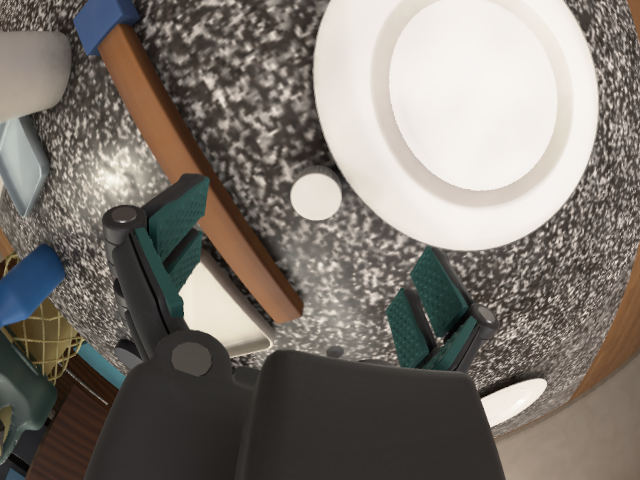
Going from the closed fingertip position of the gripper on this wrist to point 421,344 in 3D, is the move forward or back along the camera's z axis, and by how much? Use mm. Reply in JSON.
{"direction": "back", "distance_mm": 24}

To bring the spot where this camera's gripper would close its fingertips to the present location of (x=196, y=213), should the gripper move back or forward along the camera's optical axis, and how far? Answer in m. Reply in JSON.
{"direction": "back", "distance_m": 0.026}

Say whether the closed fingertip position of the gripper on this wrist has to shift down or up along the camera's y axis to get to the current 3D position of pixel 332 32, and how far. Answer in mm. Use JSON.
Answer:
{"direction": "up", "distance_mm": 137}

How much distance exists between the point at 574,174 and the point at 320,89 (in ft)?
0.777

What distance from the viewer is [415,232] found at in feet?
0.659

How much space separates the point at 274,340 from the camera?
30.0 centimetres

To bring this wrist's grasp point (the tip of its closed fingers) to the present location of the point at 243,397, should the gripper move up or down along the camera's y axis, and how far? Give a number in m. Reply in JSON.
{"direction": "down", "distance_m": 0.020}

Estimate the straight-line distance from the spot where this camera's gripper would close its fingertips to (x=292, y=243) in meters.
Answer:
0.097

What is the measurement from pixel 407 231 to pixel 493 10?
19.5 centimetres

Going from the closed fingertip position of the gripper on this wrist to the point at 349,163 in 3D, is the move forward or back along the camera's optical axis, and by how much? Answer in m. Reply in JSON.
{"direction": "forward", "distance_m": 0.041}

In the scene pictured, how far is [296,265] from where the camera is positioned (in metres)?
0.243

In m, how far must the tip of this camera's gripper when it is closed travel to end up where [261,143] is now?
0.103

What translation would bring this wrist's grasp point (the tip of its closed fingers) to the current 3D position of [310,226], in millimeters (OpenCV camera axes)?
(-2, -18, 86)

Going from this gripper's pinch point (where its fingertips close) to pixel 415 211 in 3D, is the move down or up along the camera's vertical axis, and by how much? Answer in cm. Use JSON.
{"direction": "up", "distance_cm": 2.9}

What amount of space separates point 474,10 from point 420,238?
188mm

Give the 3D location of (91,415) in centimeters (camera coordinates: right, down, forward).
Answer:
(-83.4, 64.0, 56.9)

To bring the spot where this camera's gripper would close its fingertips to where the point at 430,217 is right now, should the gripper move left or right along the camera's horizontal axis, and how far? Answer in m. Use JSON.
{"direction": "right", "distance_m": 0.091}

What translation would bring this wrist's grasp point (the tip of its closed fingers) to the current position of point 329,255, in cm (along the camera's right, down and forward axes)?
(1.4, 0.6, 10.0)

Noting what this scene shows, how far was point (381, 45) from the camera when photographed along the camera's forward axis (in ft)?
0.456

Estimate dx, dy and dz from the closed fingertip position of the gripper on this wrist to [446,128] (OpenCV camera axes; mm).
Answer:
(99, -89, 35)
